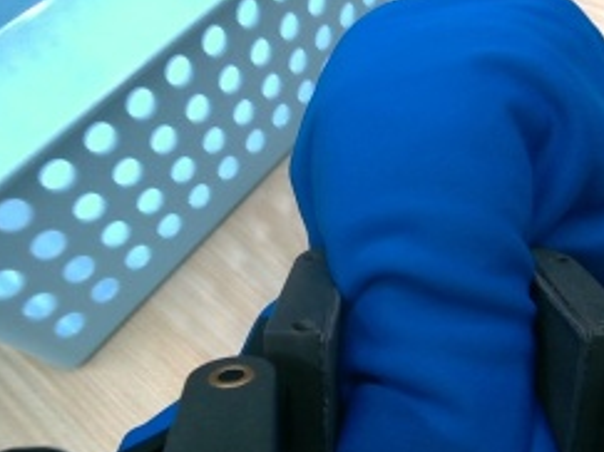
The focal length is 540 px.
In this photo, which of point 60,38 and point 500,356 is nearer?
point 500,356

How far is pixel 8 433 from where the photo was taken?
195mm

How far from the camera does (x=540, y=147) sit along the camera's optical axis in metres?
0.082

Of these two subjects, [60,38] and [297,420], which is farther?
[60,38]

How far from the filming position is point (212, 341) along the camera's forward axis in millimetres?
195

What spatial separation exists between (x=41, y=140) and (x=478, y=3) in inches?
4.25

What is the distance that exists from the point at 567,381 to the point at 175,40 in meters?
0.133

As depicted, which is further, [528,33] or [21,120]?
[21,120]

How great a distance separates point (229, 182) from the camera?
8.33 inches

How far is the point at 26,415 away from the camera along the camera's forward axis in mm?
197

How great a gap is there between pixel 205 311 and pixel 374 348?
13.5cm

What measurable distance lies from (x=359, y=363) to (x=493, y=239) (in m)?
0.026

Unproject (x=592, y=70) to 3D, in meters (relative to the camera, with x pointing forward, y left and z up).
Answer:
(0.088, -0.050, 0.027)

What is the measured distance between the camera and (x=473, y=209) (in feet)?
0.246

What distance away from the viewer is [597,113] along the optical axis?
81 millimetres

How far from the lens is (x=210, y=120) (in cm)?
18.7

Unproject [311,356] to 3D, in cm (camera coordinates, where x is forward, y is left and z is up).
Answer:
(7.2, -0.1, -1.7)
